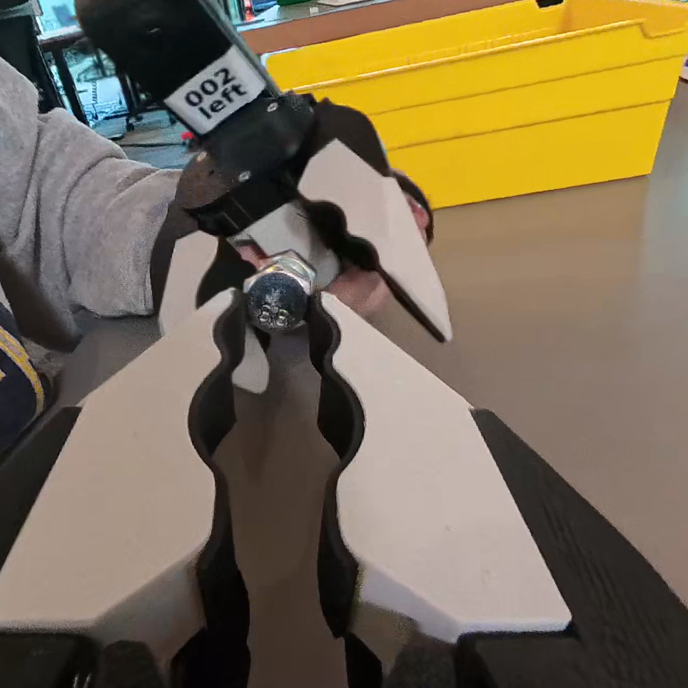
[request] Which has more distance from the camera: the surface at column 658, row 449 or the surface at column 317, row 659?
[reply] the surface at column 658, row 449
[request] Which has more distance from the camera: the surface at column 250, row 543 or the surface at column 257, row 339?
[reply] the surface at column 257, row 339
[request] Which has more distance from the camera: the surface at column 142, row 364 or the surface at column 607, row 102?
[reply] the surface at column 607, row 102
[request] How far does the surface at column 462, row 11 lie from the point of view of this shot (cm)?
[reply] approx. 74.3 cm
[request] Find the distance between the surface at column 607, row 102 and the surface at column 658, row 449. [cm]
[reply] approx. 26.5 cm
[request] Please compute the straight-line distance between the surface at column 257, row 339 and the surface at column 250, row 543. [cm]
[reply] approx. 8.7 cm
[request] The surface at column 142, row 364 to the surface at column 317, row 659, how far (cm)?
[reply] approx. 11.4 cm
